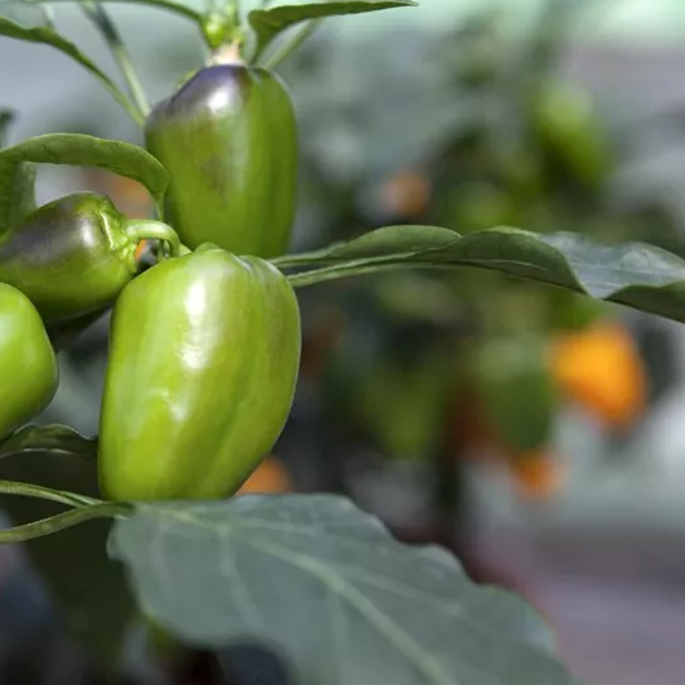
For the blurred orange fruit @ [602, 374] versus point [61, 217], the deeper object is the blurred orange fruit @ [602, 374].
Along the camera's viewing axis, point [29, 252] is 456 mm out.
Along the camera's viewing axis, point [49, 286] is 456 mm out.
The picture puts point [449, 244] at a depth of 464 mm.
